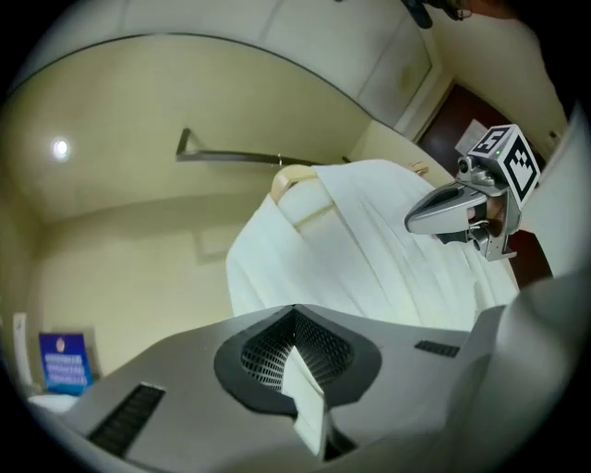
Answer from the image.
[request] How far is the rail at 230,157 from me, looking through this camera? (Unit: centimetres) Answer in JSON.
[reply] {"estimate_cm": 29.1}
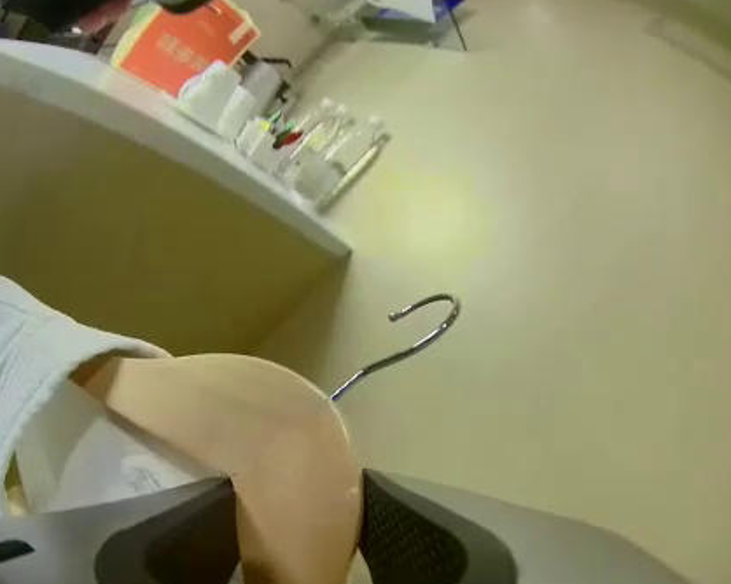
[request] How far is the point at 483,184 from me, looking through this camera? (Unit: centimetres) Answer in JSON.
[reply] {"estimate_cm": 39.7}
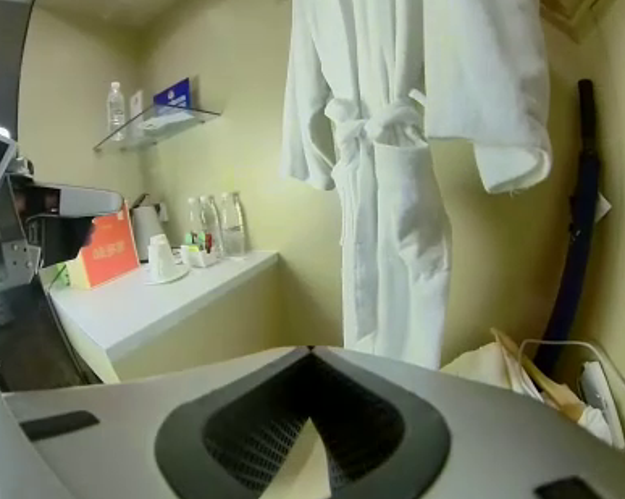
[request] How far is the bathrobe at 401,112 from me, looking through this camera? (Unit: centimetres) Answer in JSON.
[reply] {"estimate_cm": 24.3}
